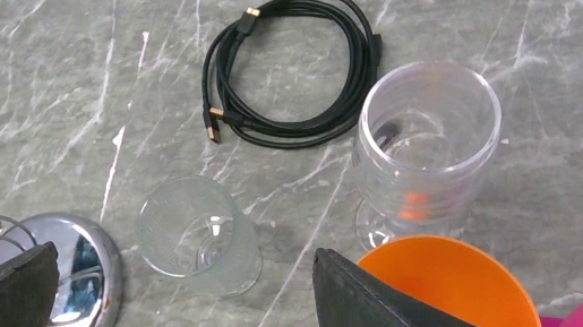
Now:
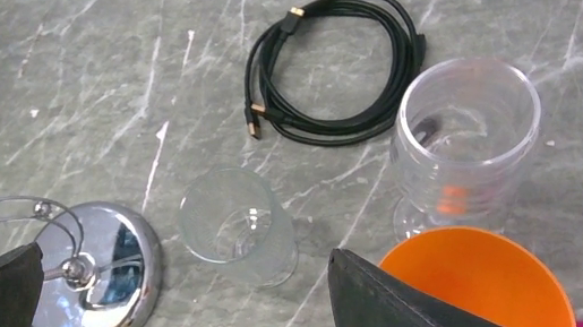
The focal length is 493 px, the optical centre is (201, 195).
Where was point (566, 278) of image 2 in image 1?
[524, 275]
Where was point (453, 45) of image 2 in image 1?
[408, 45]
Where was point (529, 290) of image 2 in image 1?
[495, 297]
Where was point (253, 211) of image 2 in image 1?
[214, 218]
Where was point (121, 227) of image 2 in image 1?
[79, 239]
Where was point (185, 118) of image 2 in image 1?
[142, 122]
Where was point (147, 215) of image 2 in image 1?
[105, 225]
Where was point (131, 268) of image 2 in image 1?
[91, 281]
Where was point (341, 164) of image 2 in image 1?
[302, 167]
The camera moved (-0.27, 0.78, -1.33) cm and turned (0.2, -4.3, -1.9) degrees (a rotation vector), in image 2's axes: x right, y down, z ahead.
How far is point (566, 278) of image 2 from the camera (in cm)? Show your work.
Match in image 1: (524, 275)
Lens distortion: small
With the camera's turn undone = (524, 275) rotated by (-0.2, 4.3, 1.9) degrees = (577, 293)
Shift in y = 293 - 278 = 15 px
Pixels from centre = 293 - 195 = 98 px
Depth = (focal length * move down - pixels from centre * move ahead) / shift = (493 * 0.78 - 98 * (-1.33)) / 15 = (384.54 - (-130.34)) / 15 = 514.88 / 15 = 34.3 cm
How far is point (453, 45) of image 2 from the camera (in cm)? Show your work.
Match in image 1: (408, 45)
Lens distortion: small
With the camera's turn undone = (408, 45) rotated by (-0.2, 4.3, 1.9) degrees = (458, 49)
Shift in x = 458 - 453 = 5 px, too small to triangulate
Estimated depth ~ 43.0 cm
